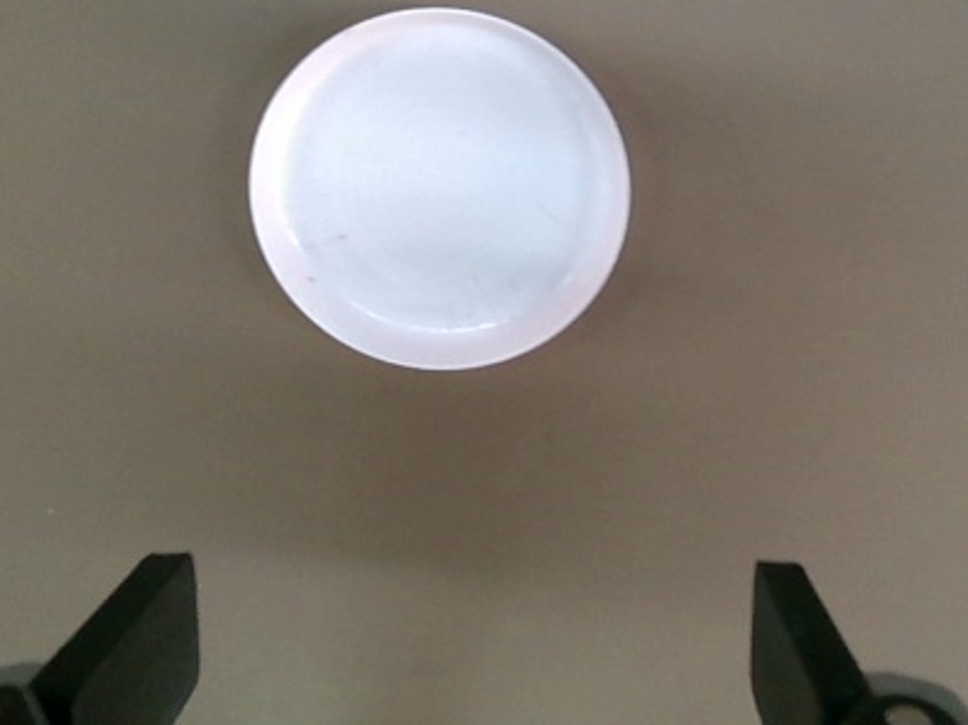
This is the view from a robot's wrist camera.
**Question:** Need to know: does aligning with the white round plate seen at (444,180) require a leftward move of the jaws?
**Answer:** yes

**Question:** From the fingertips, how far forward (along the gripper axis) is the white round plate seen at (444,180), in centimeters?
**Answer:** 32.4

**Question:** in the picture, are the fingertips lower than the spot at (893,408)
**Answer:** yes

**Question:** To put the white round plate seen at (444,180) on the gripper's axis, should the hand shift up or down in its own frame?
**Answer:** up

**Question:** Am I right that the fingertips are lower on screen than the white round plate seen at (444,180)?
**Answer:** yes

